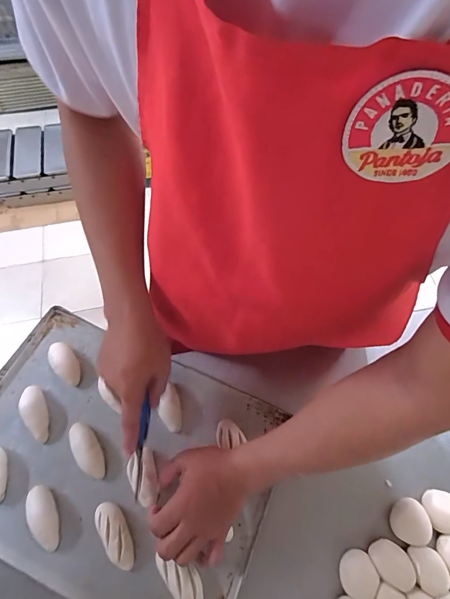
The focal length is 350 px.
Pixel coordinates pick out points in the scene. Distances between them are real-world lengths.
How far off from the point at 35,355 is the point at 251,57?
588mm

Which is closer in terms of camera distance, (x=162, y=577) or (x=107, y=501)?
(x=162, y=577)

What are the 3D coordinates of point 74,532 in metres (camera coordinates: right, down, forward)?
(-0.206, 0.319, 0.476)

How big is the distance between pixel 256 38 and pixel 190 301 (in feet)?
0.95

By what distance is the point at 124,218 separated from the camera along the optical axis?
423 millimetres

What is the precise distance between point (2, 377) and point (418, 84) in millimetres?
646

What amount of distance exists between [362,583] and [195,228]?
500 millimetres

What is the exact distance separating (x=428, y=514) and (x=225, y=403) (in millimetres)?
319

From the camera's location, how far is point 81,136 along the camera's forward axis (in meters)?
0.39

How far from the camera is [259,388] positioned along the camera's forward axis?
0.62m

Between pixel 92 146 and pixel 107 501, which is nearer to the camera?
pixel 92 146

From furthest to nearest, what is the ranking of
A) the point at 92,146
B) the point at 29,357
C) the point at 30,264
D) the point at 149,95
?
the point at 30,264 → the point at 29,357 → the point at 92,146 → the point at 149,95

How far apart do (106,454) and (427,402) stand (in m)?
0.44

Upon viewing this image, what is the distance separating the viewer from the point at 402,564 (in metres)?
0.46

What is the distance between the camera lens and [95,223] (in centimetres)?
41.6

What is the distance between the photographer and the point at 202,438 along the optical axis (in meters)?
0.54

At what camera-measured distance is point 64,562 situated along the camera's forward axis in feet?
1.50

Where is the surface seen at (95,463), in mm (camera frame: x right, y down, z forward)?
(-188, 239, 506)

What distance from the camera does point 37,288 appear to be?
5.337ft

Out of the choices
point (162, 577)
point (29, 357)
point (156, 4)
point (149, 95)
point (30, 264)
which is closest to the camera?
point (156, 4)

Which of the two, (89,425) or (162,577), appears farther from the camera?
(89,425)

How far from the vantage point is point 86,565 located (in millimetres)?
459

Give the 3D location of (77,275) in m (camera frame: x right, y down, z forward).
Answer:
(-0.701, -0.112, 1.649)
